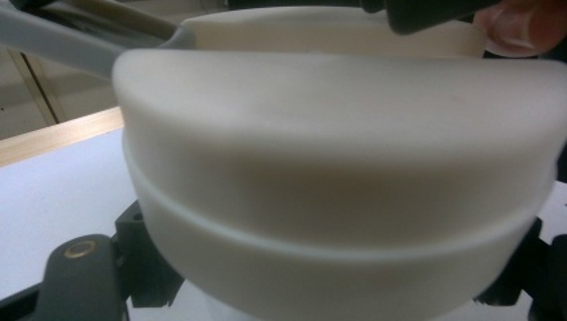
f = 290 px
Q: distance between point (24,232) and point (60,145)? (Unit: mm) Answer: 146
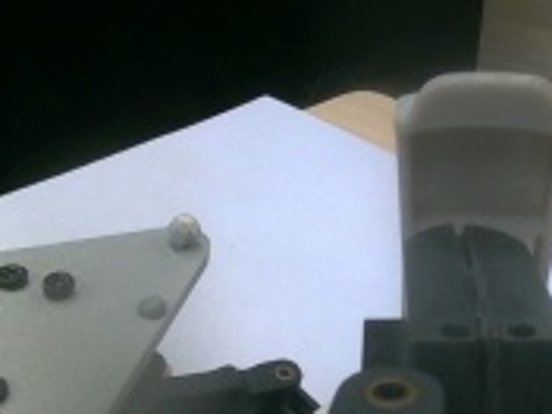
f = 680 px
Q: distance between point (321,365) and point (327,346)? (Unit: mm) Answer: 12
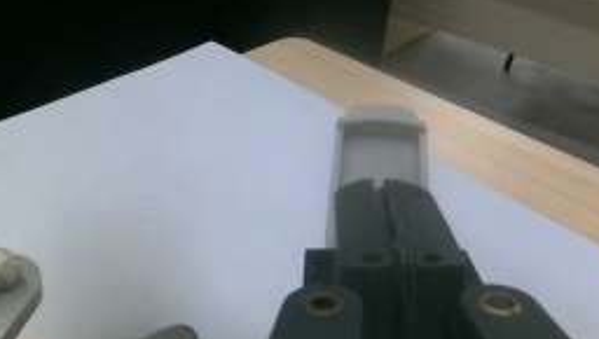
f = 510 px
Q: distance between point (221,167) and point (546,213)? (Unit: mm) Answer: 216
